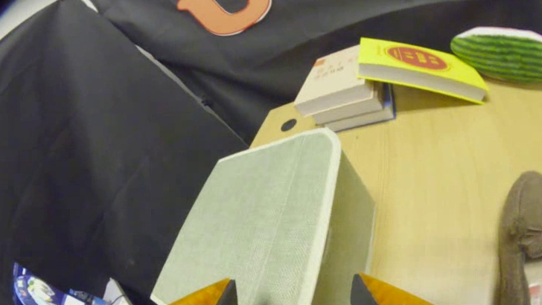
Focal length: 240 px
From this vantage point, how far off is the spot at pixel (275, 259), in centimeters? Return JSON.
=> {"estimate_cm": 17.7}
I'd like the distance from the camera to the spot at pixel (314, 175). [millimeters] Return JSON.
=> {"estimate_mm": 228}
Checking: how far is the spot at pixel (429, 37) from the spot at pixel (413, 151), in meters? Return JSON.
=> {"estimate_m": 0.464}
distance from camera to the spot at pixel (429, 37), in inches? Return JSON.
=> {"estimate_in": 20.6}
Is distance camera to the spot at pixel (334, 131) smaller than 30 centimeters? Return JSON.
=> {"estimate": false}
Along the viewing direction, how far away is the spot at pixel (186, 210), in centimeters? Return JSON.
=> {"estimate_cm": 99.0}
